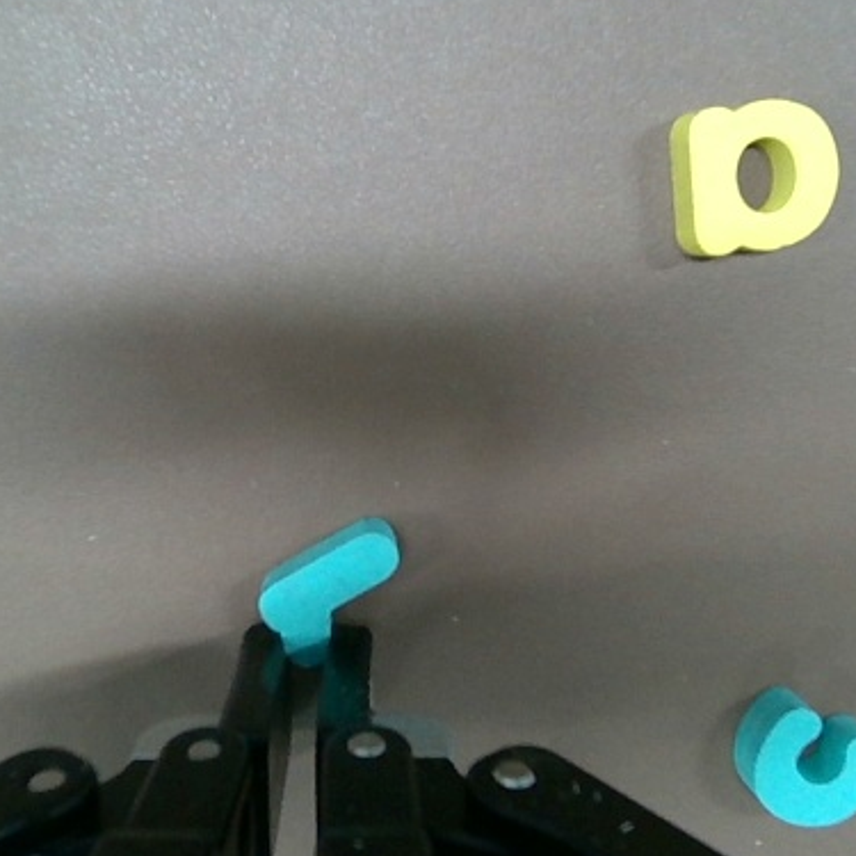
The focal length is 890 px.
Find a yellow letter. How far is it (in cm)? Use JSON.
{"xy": [711, 140], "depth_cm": 14.3}
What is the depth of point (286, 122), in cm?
14.4
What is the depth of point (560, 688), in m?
0.161
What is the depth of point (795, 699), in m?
0.161
